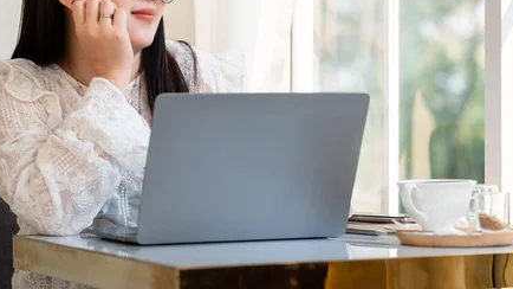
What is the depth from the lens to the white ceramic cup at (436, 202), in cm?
256.0
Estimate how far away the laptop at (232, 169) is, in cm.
251.2
